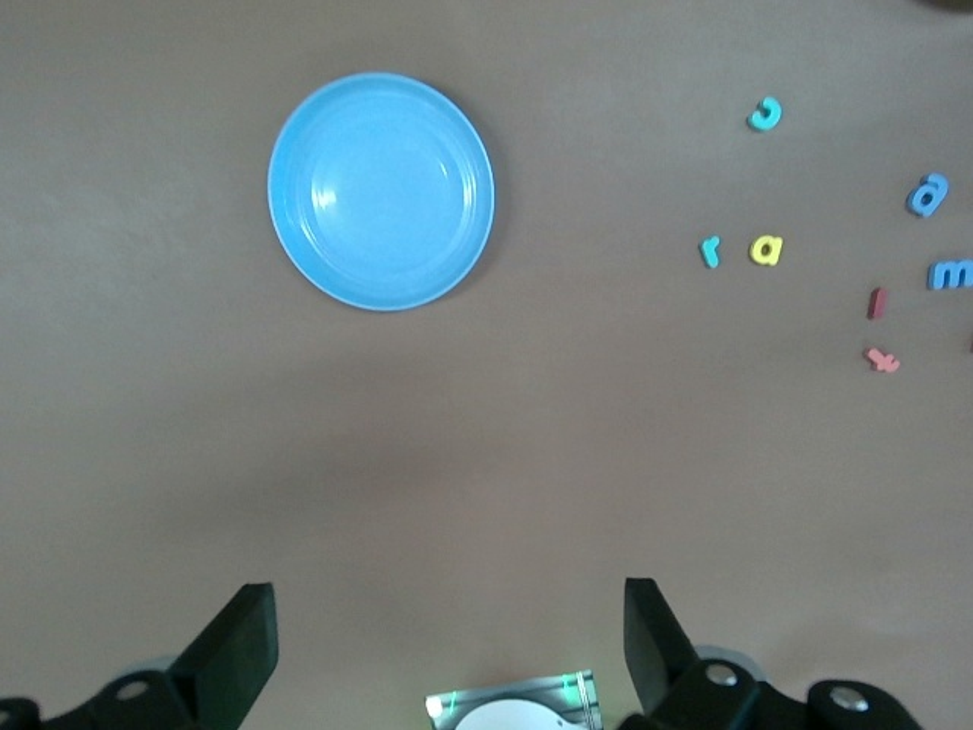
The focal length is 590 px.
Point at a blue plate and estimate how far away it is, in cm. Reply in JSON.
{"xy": [380, 189], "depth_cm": 52.4}
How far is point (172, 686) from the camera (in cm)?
10.6
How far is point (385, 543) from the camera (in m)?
0.62
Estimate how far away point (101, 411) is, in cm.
58.7
